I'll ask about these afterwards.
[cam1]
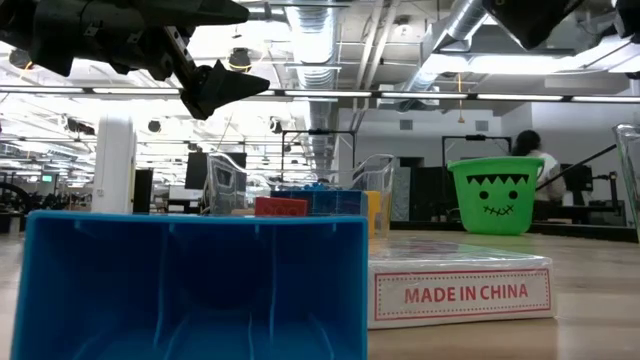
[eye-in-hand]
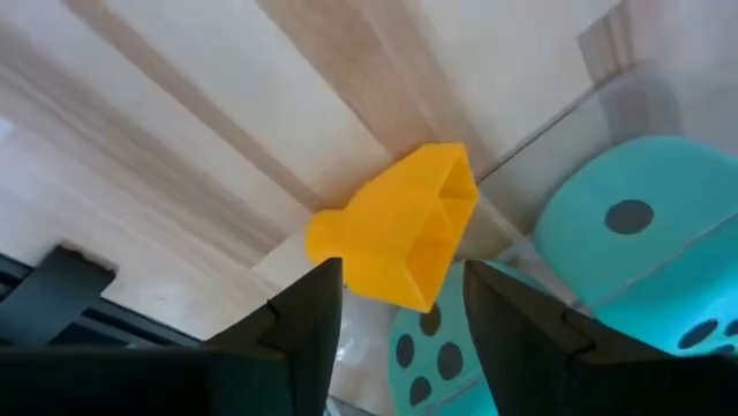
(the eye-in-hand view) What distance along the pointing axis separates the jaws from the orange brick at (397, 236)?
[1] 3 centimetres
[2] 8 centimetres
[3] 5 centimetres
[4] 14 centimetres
1
